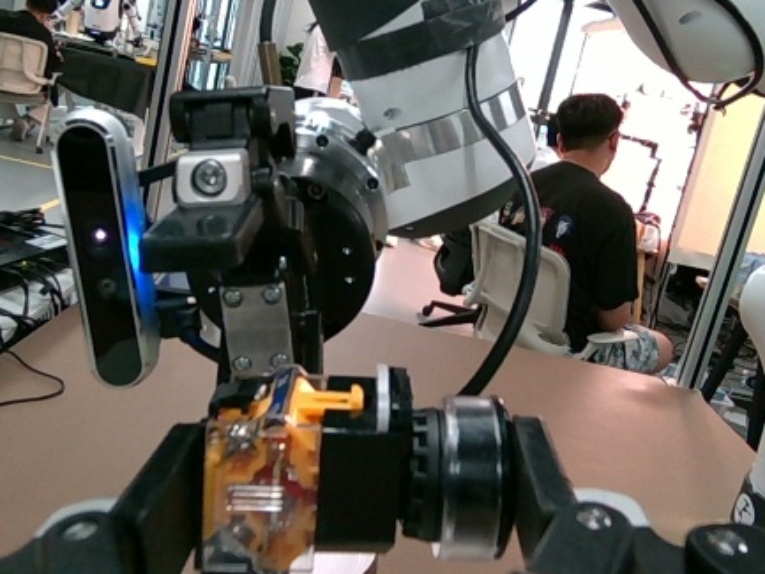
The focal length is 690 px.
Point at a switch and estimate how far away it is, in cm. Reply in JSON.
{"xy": [297, 468], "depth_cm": 13.9}
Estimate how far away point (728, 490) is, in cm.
105.4
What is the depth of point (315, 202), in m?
0.32
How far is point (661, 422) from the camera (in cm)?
124.5
